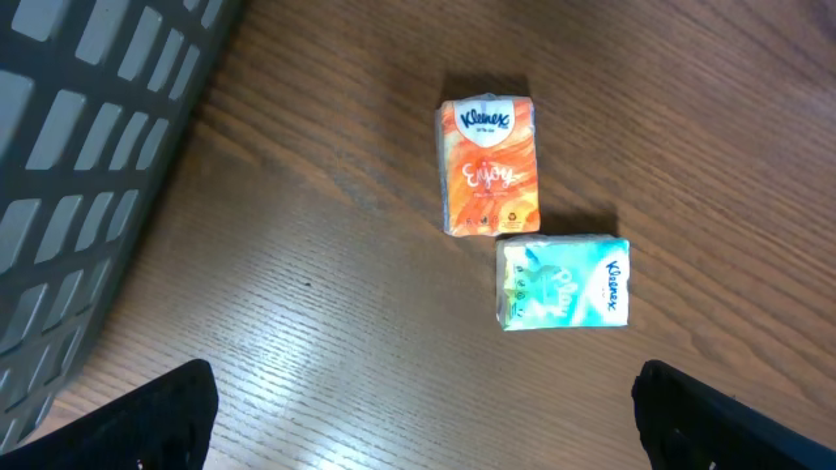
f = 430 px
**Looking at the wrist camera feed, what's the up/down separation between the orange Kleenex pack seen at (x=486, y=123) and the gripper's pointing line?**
26 mm up.

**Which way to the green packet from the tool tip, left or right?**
Right!

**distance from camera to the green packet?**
About 237 mm.

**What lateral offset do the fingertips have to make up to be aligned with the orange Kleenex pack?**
That's 36 mm right.

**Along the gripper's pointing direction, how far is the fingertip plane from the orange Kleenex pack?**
Roughly 162 mm.

